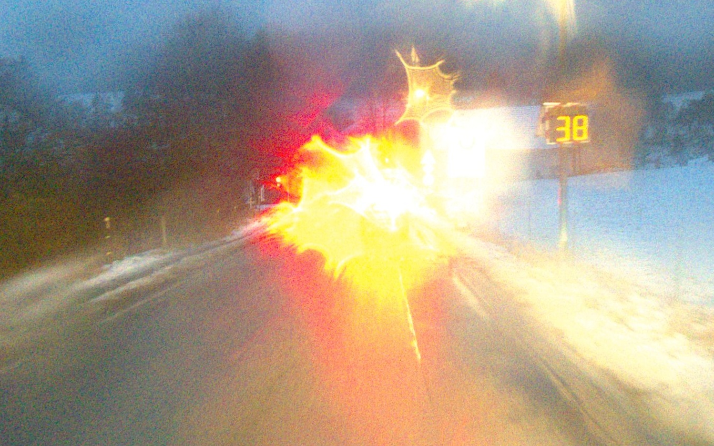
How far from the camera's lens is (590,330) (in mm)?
9002

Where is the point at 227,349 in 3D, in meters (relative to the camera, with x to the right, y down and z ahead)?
(-1.26, 1.18, 8.44)

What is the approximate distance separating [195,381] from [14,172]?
1031cm

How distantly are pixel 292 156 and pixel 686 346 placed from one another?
42.0 meters

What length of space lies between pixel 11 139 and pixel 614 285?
35.0 feet

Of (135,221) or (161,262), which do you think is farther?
(135,221)

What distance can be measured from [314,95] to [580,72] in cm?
6702

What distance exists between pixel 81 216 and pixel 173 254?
3.92 meters

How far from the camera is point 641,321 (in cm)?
987

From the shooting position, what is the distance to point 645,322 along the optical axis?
9.73 m

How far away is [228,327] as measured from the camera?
1016 cm

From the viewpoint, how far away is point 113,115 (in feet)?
95.9

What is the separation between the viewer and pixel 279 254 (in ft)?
69.9

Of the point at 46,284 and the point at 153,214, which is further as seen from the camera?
the point at 153,214

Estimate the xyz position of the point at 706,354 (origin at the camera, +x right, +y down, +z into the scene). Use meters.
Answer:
(3.19, 1.14, 7.66)

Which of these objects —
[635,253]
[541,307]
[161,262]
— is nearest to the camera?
[541,307]

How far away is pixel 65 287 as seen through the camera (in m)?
17.0

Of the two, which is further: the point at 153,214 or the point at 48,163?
the point at 153,214

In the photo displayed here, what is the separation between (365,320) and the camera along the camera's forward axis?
10.1m

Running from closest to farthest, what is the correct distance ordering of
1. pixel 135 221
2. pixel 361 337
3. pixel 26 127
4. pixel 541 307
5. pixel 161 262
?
pixel 361 337 < pixel 541 307 < pixel 26 127 < pixel 161 262 < pixel 135 221

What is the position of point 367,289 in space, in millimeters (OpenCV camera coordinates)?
(155, 950, 12957)

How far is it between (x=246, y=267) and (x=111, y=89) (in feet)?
46.6

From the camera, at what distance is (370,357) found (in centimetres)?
794
